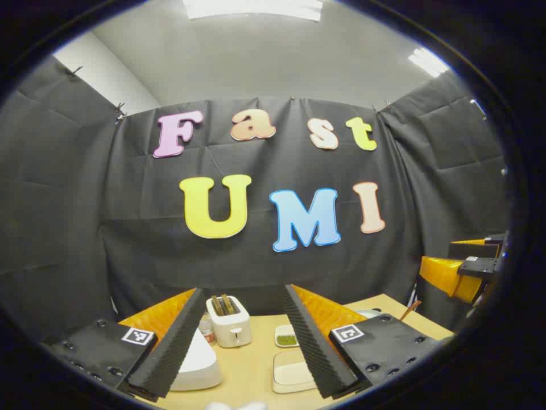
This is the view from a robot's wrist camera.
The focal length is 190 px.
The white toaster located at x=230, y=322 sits 49.0 centimetres from the camera.
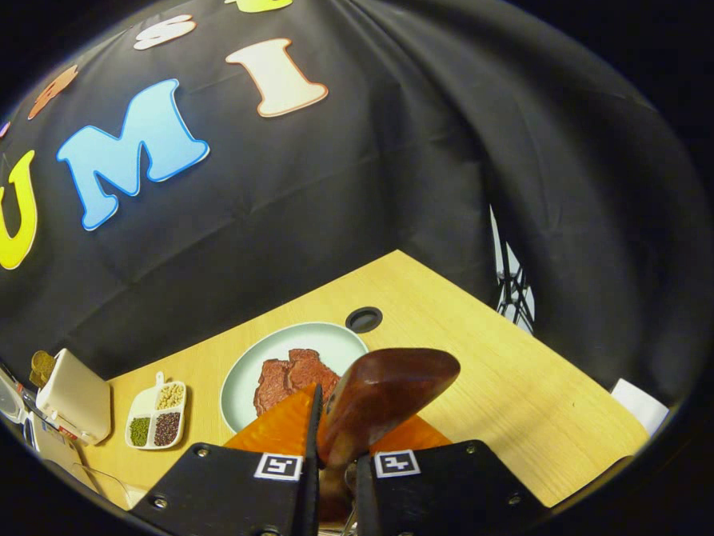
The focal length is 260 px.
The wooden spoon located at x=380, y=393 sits 5.6 centimetres from the camera.
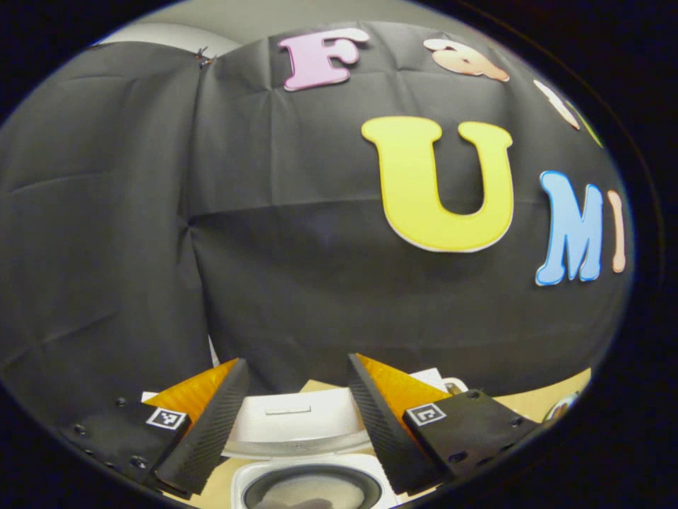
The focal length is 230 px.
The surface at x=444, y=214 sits 44.5 centimetres from the camera.
